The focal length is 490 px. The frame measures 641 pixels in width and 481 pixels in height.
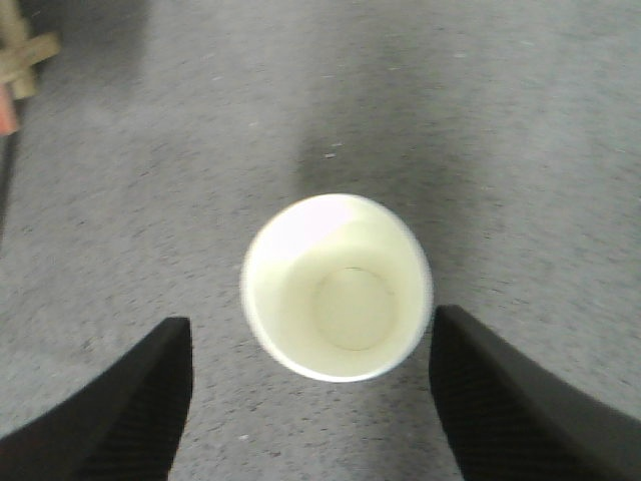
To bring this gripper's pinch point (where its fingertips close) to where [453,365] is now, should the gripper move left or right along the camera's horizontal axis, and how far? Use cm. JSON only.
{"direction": "right", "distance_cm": 2.9}

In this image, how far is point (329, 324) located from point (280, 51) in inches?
9.31

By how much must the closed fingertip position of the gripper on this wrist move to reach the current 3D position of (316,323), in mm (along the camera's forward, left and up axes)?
(236, -5, -44)

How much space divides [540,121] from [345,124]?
0.147 meters

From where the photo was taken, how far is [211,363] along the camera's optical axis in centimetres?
36.2

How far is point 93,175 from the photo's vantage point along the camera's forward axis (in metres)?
0.422

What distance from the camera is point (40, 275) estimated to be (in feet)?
1.320

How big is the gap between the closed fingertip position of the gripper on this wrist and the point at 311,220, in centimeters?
16.4

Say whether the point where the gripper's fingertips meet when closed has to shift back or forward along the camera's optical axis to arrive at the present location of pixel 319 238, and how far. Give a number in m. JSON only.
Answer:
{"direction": "forward", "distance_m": 0.184}

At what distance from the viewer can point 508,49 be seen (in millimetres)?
398

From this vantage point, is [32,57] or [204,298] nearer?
[204,298]

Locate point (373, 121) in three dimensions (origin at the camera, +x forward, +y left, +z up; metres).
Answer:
(0.397, -0.051, 0.079)

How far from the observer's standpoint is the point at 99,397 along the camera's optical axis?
0.080 m

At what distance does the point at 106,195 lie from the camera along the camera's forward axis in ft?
1.362

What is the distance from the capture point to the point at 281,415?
343 millimetres

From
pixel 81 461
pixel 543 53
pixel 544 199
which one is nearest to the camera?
pixel 81 461

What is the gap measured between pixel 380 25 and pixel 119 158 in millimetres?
249

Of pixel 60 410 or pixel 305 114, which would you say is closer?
pixel 60 410

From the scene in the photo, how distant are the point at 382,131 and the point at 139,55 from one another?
23.3 cm

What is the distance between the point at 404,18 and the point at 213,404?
342 mm

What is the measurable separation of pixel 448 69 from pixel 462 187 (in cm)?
10.2

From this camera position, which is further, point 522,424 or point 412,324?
point 412,324

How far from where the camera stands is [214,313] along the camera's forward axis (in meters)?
0.373

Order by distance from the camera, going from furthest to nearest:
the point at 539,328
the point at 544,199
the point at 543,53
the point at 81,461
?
the point at 543,53 → the point at 544,199 → the point at 539,328 → the point at 81,461

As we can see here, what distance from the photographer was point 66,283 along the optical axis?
0.397m

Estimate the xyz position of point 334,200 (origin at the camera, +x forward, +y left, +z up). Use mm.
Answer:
(260, -13, 10)

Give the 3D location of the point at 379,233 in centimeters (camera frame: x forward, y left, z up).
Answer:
(27.5, -3.9, -0.8)
